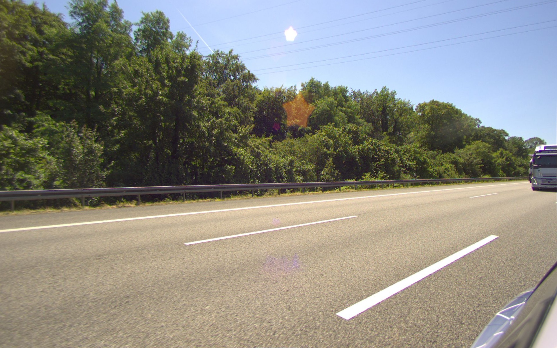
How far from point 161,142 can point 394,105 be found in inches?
2636

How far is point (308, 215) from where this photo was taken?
9.37 metres

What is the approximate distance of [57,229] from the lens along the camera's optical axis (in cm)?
691

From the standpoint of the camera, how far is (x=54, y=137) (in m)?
28.0

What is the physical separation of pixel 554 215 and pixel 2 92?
1696 inches

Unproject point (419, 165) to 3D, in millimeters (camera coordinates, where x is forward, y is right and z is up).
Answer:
(34888, 17527, 626)

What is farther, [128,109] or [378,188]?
[378,188]

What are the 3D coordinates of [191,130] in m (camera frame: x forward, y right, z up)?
(17.41, -5.03, 2.36)

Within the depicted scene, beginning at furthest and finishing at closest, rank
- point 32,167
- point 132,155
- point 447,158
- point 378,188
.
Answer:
point 447,158 → point 378,188 → point 132,155 → point 32,167

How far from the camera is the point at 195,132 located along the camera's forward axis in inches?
680

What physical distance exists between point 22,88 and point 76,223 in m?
38.6

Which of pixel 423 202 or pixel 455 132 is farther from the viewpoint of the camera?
pixel 455 132

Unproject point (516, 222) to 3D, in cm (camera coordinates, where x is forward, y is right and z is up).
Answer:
(824, 691, -143)

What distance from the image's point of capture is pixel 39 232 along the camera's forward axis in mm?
6556

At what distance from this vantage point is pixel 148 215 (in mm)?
9405

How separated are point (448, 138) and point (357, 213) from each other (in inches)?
3314

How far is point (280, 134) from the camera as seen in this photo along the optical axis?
48395 millimetres

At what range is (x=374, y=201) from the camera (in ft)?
45.2

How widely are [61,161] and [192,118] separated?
7315 mm

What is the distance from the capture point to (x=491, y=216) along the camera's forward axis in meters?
9.37

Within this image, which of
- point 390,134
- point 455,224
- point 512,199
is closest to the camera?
point 455,224

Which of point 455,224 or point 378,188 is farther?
point 378,188

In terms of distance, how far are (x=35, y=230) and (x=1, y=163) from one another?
851cm
